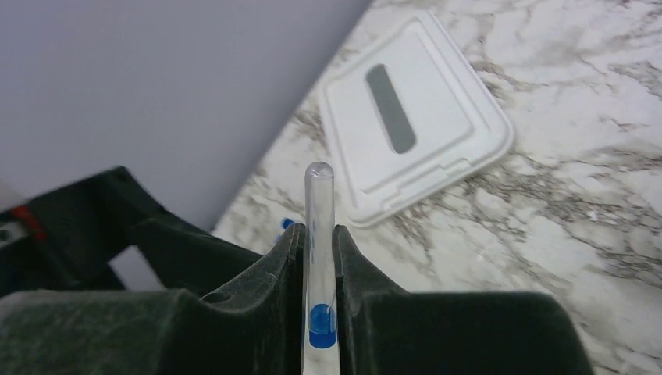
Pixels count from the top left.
At what distance from the camera does point x=51, y=79 appear?
A: 848 millimeters
B: 438 millimeters
B
What's the distance from my viewpoint to point x=279, y=190?
A: 549 millimeters
B: 943 millimeters
C: 320 millimeters
D: 186 millimeters
A
From where this photo was taken, how far away is point x=397, y=156?
A: 221 millimeters
B: 119 millimeters
C: 414 millimeters
D: 63 millimeters
C
Which one's nearer, point x=225, y=55 or point x=200, y=291?
A: point x=200, y=291
B: point x=225, y=55
A
Work out whether point x=262, y=240 or point x=316, y=179 is the more distant one.
A: point x=262, y=240
B: point x=316, y=179
A
